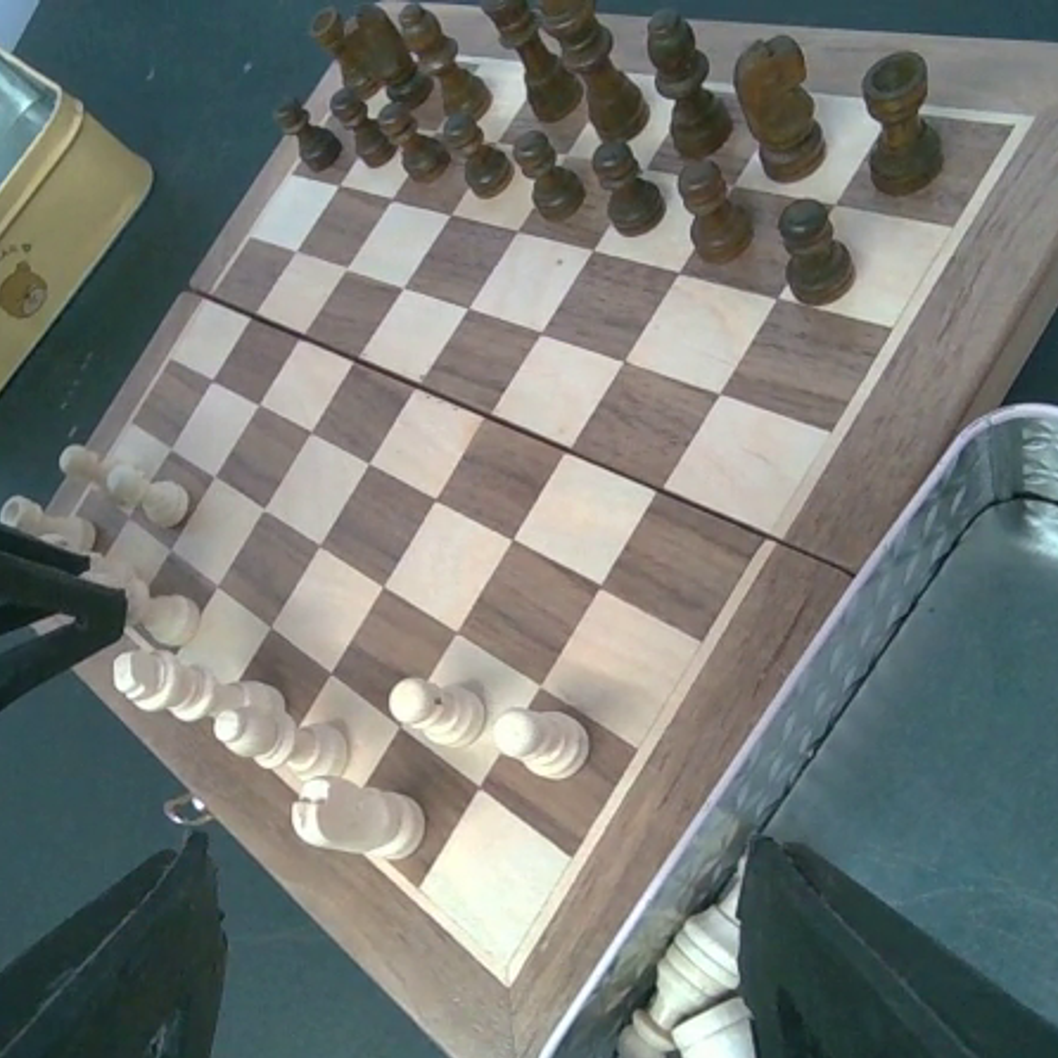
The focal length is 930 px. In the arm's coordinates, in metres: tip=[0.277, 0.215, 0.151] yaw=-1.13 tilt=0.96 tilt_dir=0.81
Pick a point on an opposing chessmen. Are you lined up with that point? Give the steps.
Opposing chessmen: pixel (772, 69)
Where the gripper would land if lowered vertically: (748, 940)
Error right in the image ~ 0.039 m
Error up in the image ~ 0.193 m
Image right, in the arm's axes = (cos(yaw), sin(yaw)) = (cos(-1.13), sin(-1.13)) = (0.427, -0.904)
Image up, in the arm's axes = (-sin(yaw), cos(yaw)) = (0.904, 0.427)
Move = error right * image right + error up * image up = 0.039 * (0.427, -0.904) + 0.193 * (0.904, 0.427) = (0.191, 0.047) m
Goal = tip + move = (0.277, 0.215) + (0.191, 0.047) = (0.468, 0.262) m
Distance to move = sqrt(0.191**2 + 0.047**2) = 0.197 m
Lined up (within 0.02 m)? 0.197 >= 0.02, so no
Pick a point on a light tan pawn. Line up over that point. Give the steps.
Light tan pawn: pixel (338, 817)
Where the gripper would land if lowered vertically: (748, 940)
Error right in the image ~ -0.082 m
Error up in the image ~ 0.027 m
Image right, in the arm's axes = (cos(yaw), sin(yaw)) = (cos(-1.13), sin(-1.13)) = (0.427, -0.904)
Image up, in the arm's axes = (-sin(yaw), cos(yaw)) = (0.904, 0.427)
Move = error right * image right + error up * image up = -0.082 * (0.427, -0.904) + 0.027 * (0.904, 0.427) = (-0.011, 0.086) m
Goal = tip + move = (0.277, 0.215) + (-0.011, 0.086) = (0.266, 0.301) m
Distance to move = sqrt((-0.011)**2 + 0.086**2) = 0.087 m
Lined up to begin with (within 0.02 m)? 0.087 >= 0.02, so no
